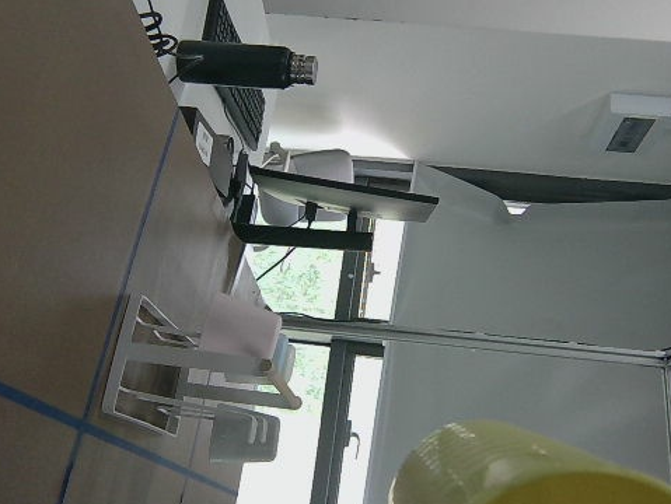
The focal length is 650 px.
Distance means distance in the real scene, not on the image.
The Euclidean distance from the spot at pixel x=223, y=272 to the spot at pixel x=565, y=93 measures 75.4 in.
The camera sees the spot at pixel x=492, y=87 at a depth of 100.9 in.
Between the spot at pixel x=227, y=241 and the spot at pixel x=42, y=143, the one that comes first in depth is the spot at pixel x=42, y=143.
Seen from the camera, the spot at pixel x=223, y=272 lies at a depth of 43.4 in.
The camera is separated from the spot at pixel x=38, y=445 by 22.8 in.
